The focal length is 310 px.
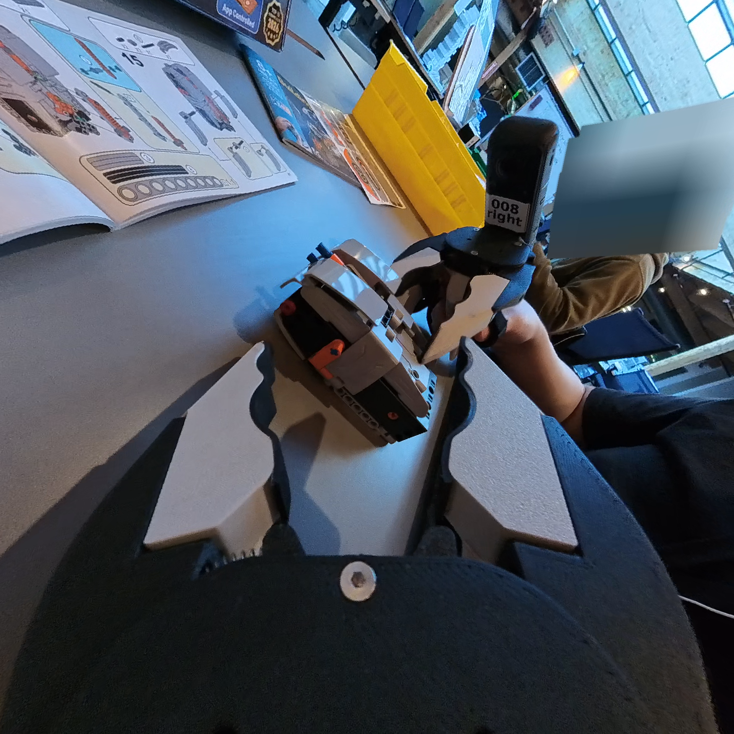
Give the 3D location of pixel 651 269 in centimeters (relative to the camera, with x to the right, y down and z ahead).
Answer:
(88.8, -30.3, 96.0)

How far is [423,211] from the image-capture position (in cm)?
53.0

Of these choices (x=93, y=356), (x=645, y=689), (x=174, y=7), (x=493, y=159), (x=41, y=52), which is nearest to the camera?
(x=645, y=689)

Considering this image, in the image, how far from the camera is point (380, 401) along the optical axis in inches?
7.09

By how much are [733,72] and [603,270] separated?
6535 mm

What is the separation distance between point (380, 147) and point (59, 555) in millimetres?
608

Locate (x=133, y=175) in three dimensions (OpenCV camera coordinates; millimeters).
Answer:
(-110, -90, 145)

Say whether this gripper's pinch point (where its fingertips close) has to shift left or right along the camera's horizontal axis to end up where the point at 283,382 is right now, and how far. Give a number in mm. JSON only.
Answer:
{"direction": "left", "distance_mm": 45}

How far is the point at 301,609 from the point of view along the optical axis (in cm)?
4.7

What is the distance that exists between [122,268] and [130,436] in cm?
7.4

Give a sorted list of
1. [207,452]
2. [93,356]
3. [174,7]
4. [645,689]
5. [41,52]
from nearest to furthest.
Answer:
[645,689]
[207,452]
[93,356]
[41,52]
[174,7]

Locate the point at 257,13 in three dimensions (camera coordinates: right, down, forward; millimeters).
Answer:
(-99, -318, 277)

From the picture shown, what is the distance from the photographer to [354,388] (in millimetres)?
176

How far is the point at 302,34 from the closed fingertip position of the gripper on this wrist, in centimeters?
64.4

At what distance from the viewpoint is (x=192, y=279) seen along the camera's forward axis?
0.154 m

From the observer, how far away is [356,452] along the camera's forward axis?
0.183m

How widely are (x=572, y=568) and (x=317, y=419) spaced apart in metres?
0.135

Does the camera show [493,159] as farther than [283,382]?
Yes

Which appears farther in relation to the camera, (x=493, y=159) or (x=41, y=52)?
(x=493, y=159)

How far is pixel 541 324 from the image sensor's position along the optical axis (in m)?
0.347

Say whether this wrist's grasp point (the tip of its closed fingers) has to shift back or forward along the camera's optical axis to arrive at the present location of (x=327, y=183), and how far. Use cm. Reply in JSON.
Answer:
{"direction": "forward", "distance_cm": 17.0}

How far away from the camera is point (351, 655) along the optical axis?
0.140 ft

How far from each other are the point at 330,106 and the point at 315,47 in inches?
8.38

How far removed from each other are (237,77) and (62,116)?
0.715 feet

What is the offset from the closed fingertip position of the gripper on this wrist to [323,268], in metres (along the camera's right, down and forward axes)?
(-0.021, -0.035, 0.001)

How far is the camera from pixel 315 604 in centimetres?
4.8

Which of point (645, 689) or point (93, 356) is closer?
point (645, 689)
